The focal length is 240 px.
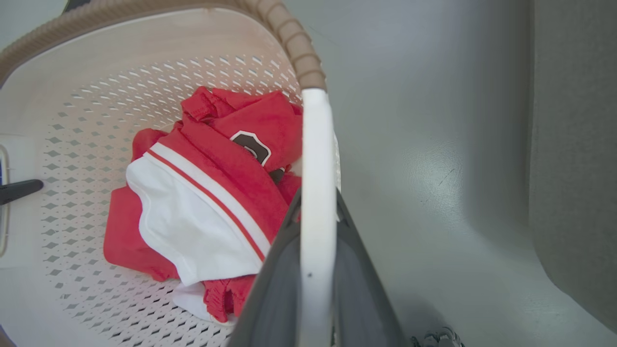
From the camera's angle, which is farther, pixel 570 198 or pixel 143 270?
pixel 143 270

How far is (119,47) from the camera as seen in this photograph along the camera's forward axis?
0.163 m

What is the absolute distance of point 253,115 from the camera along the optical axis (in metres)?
0.195

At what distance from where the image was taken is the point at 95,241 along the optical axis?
233mm

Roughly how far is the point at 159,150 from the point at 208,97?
0.061 metres

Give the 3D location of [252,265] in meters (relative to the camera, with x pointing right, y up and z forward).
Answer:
(-0.040, -0.069, 0.174)

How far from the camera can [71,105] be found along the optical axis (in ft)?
0.676

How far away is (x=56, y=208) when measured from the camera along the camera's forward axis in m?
0.219

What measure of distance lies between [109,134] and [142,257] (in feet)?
0.438

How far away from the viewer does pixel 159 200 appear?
19.6 cm

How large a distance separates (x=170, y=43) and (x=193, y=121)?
0.064m

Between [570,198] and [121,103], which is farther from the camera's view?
[121,103]

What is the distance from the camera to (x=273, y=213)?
0.185 meters

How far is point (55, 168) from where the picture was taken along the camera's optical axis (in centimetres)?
21.5

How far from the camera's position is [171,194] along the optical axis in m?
0.189

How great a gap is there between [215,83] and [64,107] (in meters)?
0.142

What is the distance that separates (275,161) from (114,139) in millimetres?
186

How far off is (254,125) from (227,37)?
0.067 metres

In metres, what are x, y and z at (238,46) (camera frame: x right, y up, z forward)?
(-0.046, 0.084, 0.157)

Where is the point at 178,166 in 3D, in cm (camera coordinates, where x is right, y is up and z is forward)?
(-10.2, 0.4, 18.6)
